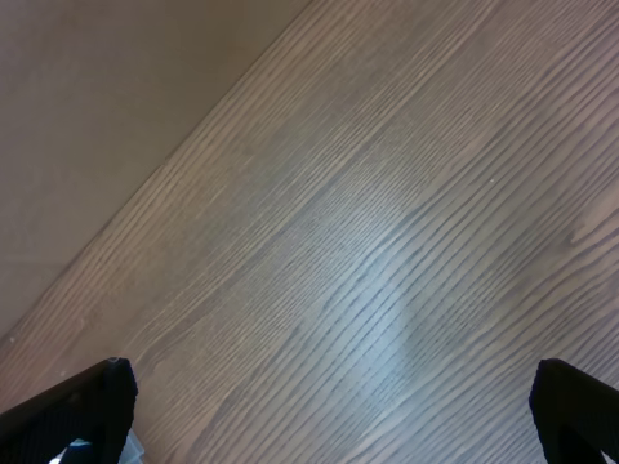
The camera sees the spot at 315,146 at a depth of 0.458 m.
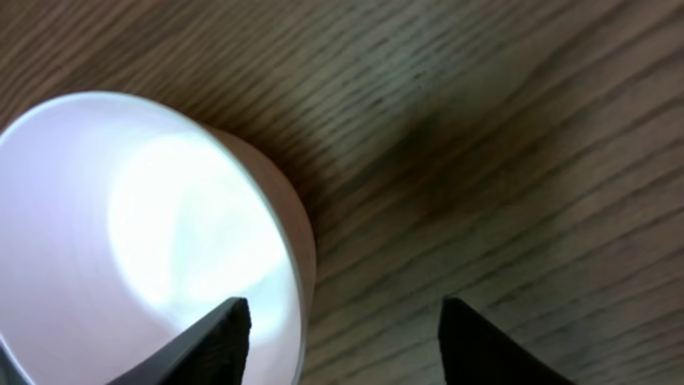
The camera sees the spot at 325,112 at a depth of 0.130 m.
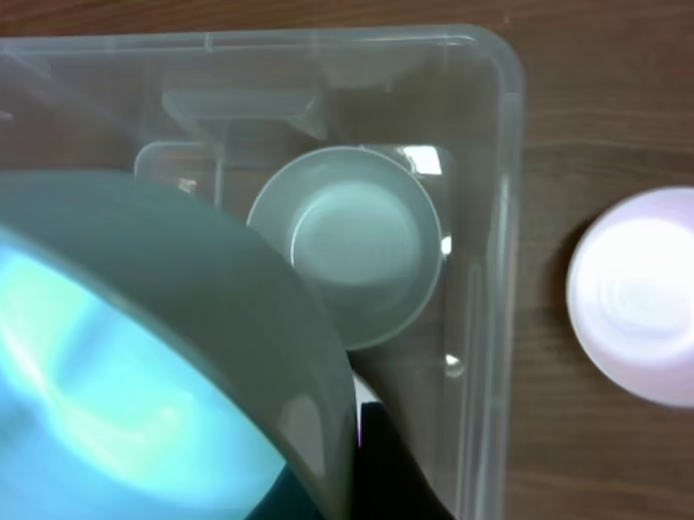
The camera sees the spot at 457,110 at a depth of 0.249 m.
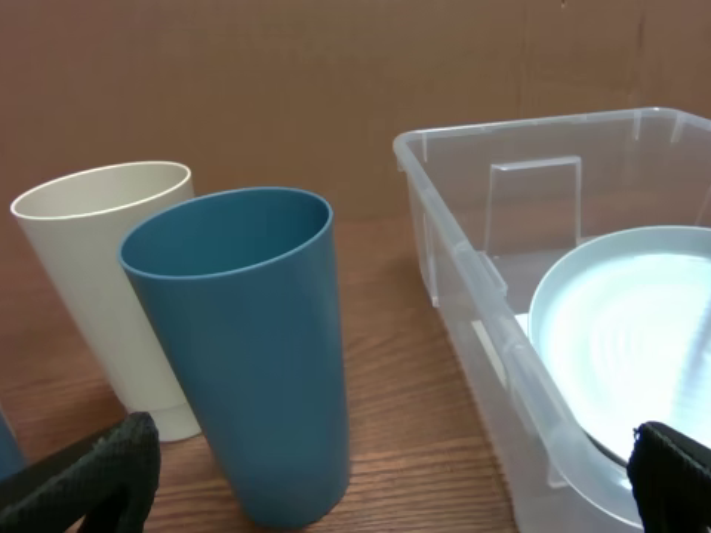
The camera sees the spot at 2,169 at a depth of 0.588 m.
